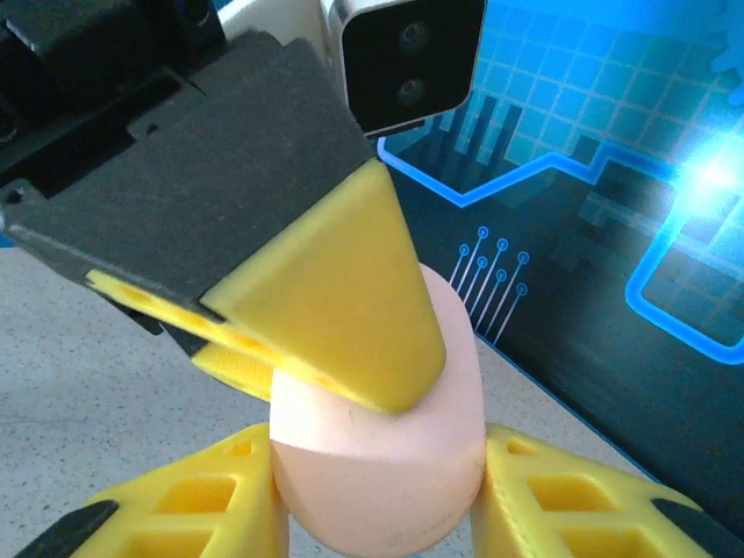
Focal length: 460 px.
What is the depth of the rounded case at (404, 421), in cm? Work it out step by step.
Physical size ≈ 4.2 cm
Edges: (289, 507), (479, 367)
Size in pixels = √((479 − 289)² + (507 − 367)²) = 236 px
Distance = focal length × physical size ÷ size in pixels = 460 × 4.2 ÷ 236 = 8.2 cm
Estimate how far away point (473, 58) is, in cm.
13.4
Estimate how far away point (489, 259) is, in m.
0.65
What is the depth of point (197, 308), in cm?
6.4
